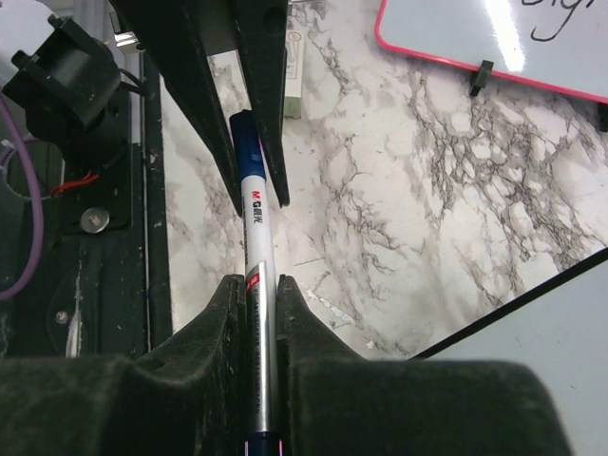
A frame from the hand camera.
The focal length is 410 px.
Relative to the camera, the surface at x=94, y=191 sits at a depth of four hundred twenty-seven millimetres.
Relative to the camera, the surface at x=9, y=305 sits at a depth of three hundred seventy millimetres.
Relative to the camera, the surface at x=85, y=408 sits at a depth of thirty-one millimetres.
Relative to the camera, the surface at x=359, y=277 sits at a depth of four hundred four millimetres.
